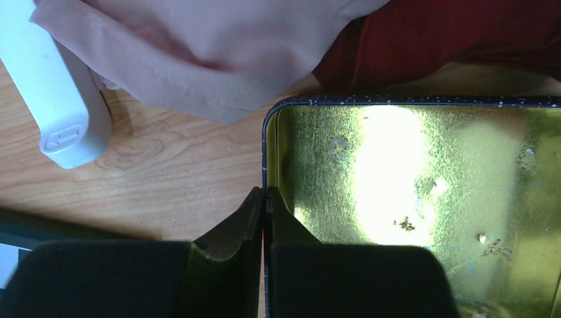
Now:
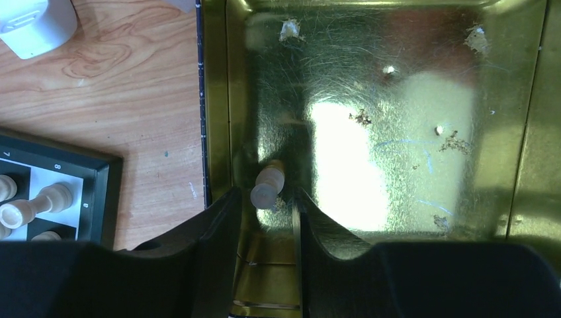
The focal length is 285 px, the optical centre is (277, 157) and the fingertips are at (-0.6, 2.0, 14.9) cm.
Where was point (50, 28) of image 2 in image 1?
[92, 142]
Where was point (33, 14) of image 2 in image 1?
[75, 129]
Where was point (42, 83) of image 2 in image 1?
[75, 174]
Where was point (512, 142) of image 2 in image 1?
[556, 251]
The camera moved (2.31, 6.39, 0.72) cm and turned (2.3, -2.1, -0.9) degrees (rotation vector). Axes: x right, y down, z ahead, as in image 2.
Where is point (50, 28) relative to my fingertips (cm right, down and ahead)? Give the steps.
Match in image 1: (92, 142)
Lens distortion: small
Without the rotation = (92, 142) rotated by (-2.3, 2.1, 0.9) degrees = (107, 151)
Disparity in y = 151 - 28 = 123 px
Pixels from centre = 151 - 157 = -6 px
Depth = (focal length * move down - pixels from centre * move ahead) / disparity = (285 * 6.39 - (-6) * 0.72) / 123 = (1821.15 - (-4.32)) / 123 = 1825.47 / 123 = 14.8 cm
Right of the camera ≈ -11.9 cm
Down from the camera ≈ -6.8 cm
Offset = (right, down, depth) - fingertips = (-11.9, -6.8, 14.8) - (-0.6, 2.0, 14.9) = (-11.3, -8.8, -0.1) cm
Would closing now pinch that exact spot? no
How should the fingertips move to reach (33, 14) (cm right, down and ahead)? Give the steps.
Match in image 1: (75, 129)
Lens distortion: small
Without the rotation = (75, 129) rotated by (-2.3, 2.1, 0.9) degrees = (91, 138)
Disparity in y = 138 - 14 = 124 px
Pixels from centre = 138 - 157 = -19 px
Depth = (focal length * move down - pixels from centre * move ahead) / disparity = (285 * 6.39 - (-19) * 0.72) / 124 = (1821.15 - (-13.68)) / 124 = 1834.83 / 124 = 14.8 cm
Right of the camera = (x - centre x) * depth / focal length = (33 - 277) * 14.8 / 285 = -12.7 cm
Down from the camera = (y - centre y) * depth / focal length = (14 - 157) * 14.8 / 285 = -7.4 cm
Offset = (right, down, depth) - fingertips = (-12.7, -7.4, 14.8) - (-0.6, 2.0, 14.9) = (-12.1, -9.4, -0.1) cm
Would closing now pinch that exact spot? no
